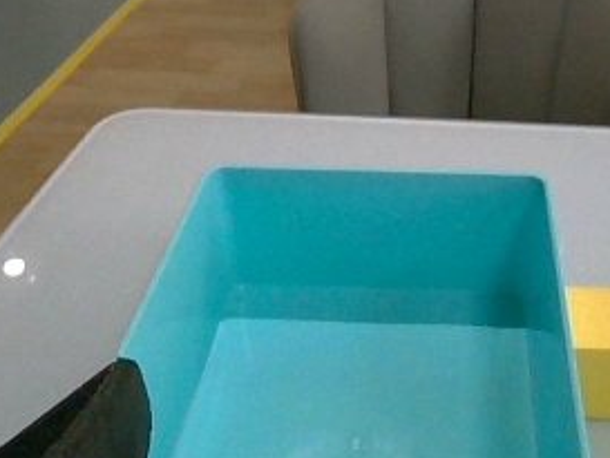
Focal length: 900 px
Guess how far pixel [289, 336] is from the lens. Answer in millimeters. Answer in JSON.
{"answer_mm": 639}
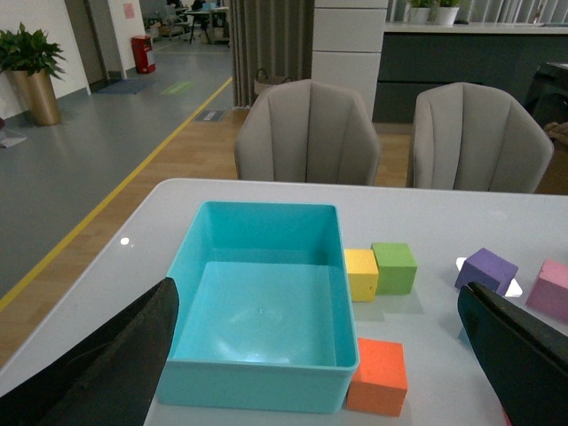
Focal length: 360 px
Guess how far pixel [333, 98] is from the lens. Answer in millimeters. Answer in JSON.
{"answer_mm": 969}
